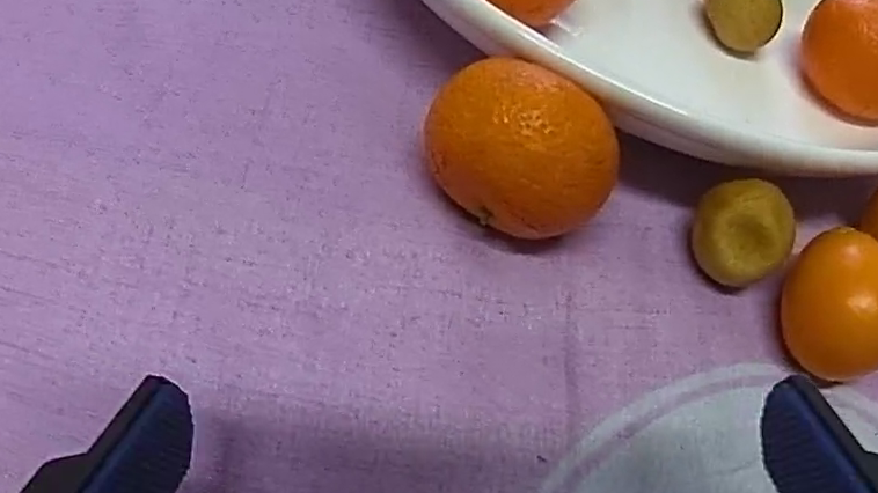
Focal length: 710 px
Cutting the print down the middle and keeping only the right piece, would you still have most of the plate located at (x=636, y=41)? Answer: Yes
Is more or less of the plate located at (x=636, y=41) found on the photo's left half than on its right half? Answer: Less
